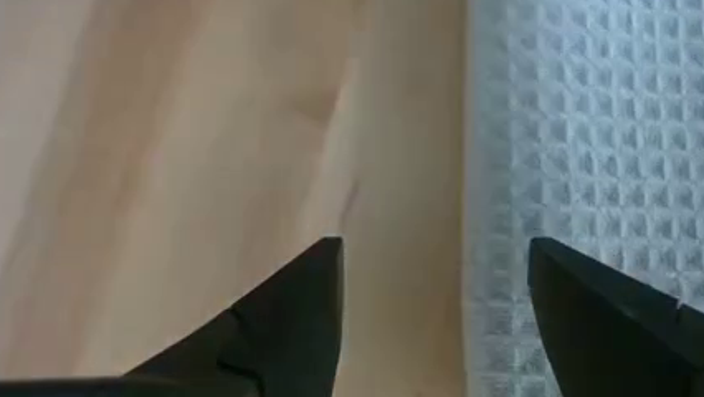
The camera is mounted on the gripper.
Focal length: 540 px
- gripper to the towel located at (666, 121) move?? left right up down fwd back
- right by 6.2 cm / up by 1.6 cm / forward by 4.6 cm
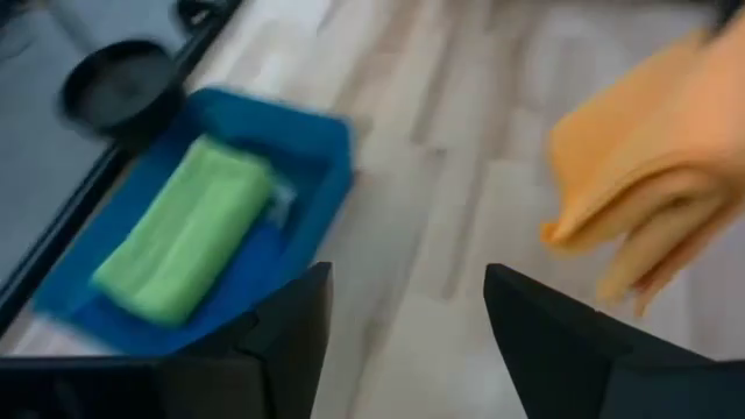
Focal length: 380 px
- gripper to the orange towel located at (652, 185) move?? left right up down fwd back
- right by 8.3 cm / up by 2.1 cm / forward by 2.5 cm
